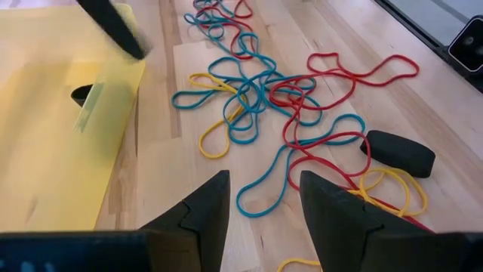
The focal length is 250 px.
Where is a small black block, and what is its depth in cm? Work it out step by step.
Pixel: (401, 153)
Opposite edges: (393, 166), (405, 138)
Apparent size = sqrt((405 - 393)**2 + (166 - 138)**2) = 30 px
True size ~ 2.6 cm
Depth = focal length * true size / apparent size = 250 * 2.6 / 30 = 21.7 cm
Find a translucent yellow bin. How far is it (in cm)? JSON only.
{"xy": [61, 137], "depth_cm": 24.5}
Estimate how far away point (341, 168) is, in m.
0.214
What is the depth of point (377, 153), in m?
0.211
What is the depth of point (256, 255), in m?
0.176
